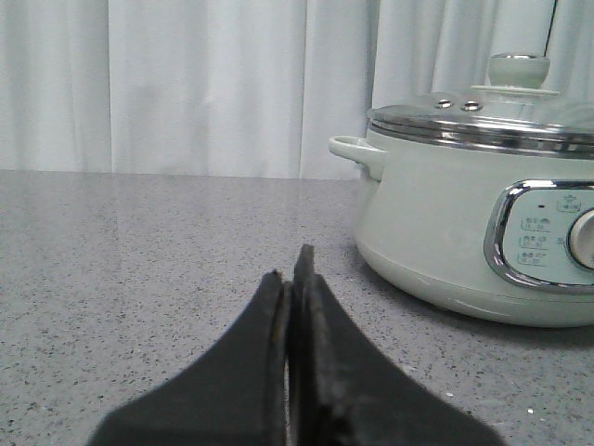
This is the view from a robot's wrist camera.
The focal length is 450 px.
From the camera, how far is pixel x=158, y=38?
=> 70.6 cm.
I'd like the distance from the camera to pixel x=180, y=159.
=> 77.2 cm.
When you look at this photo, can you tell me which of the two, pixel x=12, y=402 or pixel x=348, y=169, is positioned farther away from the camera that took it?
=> Pixel x=348, y=169.
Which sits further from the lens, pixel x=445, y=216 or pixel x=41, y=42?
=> Pixel x=41, y=42.
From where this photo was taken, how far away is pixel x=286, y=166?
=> 79.1 cm.
